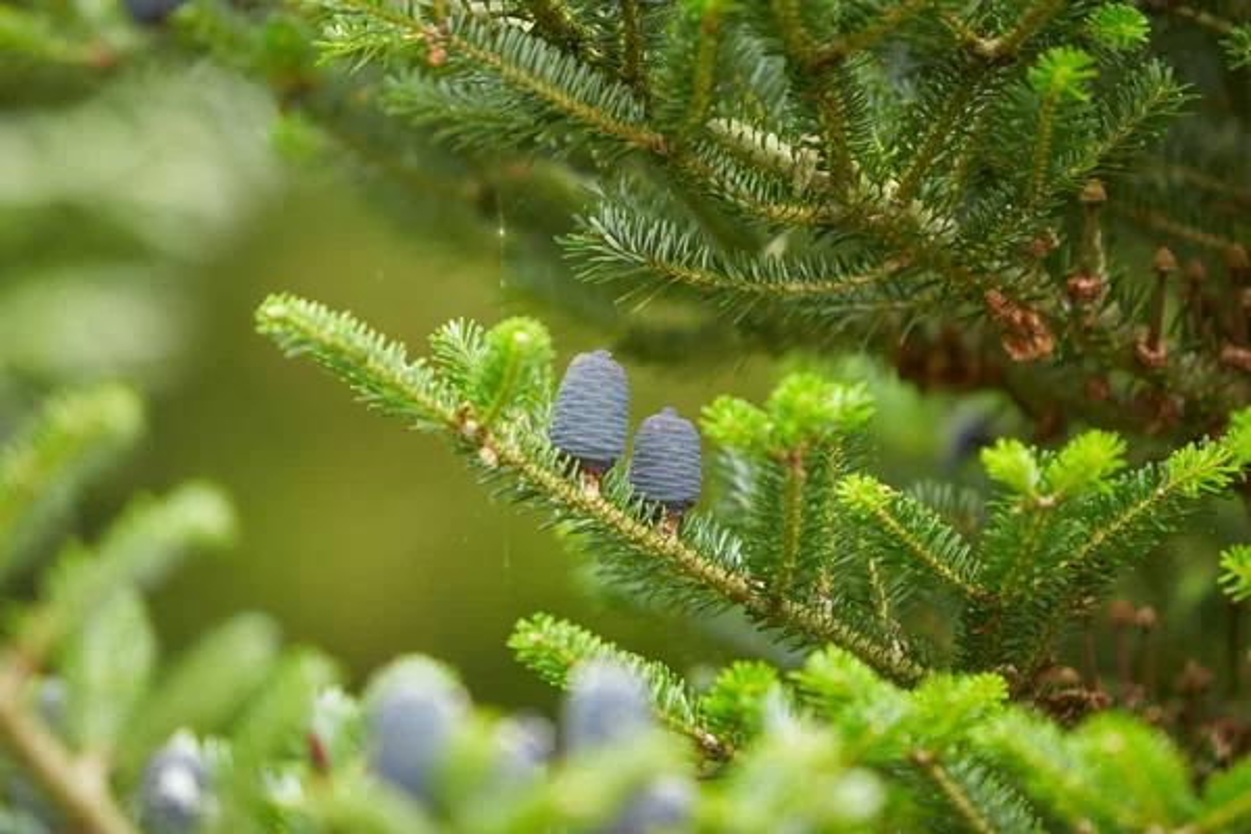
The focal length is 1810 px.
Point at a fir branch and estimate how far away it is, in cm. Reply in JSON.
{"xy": [545, 472], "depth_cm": 73.6}
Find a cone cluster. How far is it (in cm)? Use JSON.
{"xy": [609, 426], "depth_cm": 74.9}
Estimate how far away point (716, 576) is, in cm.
74.9
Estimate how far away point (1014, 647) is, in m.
0.78
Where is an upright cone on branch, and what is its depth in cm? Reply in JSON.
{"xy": [593, 413], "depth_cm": 74.8}
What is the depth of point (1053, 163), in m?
0.74
